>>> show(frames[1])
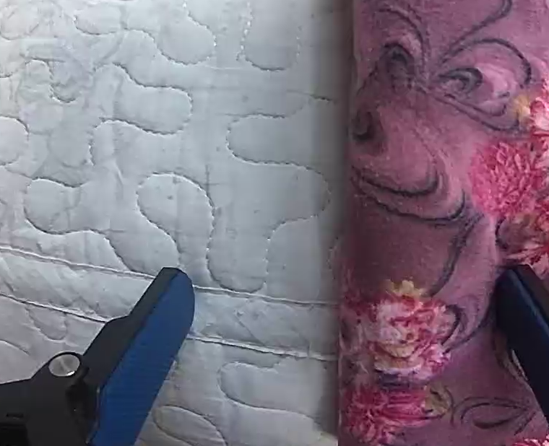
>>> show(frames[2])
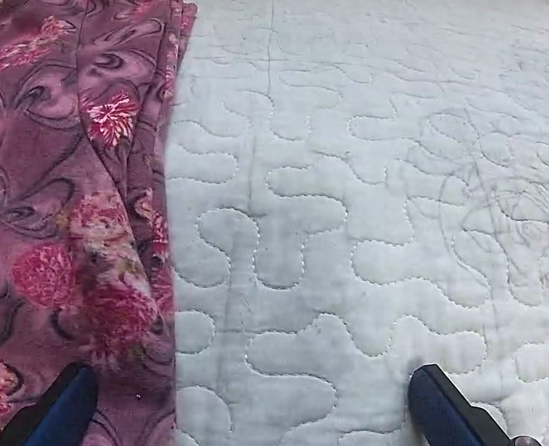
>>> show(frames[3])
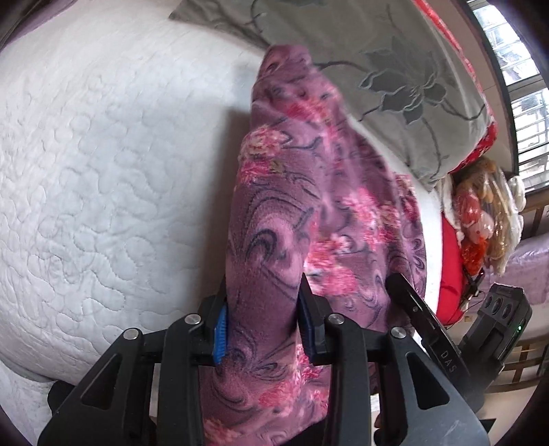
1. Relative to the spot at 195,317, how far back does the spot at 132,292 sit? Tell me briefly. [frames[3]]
Roughly 2.8 centimeters.
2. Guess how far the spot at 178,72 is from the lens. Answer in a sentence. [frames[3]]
Its depth is about 14.3 centimeters.
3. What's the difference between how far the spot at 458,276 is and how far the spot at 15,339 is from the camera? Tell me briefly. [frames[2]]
Something like 2.4 centimeters.
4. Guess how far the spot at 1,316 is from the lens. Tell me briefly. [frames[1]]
Maybe 11.9 centimeters.
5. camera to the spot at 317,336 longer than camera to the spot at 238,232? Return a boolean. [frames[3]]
false
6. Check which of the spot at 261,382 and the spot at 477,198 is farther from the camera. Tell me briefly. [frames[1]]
The spot at 261,382, by depth.
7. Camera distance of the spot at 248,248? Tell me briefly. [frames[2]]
Approximately 13.1 centimeters.
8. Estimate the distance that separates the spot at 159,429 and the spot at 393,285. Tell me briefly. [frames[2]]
Estimated: 9.0 centimeters.
